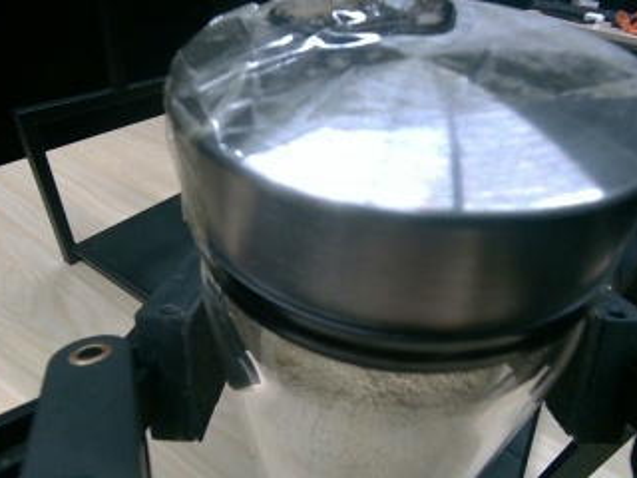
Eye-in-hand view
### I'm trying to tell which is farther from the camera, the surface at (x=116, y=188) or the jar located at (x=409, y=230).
The surface at (x=116, y=188).

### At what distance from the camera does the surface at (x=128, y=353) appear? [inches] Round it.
3in.

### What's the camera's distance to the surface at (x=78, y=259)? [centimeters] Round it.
38cm.

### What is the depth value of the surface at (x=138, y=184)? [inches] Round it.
19in.

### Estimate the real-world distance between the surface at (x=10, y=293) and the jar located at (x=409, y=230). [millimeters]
389mm.

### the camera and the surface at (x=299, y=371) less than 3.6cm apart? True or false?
False.

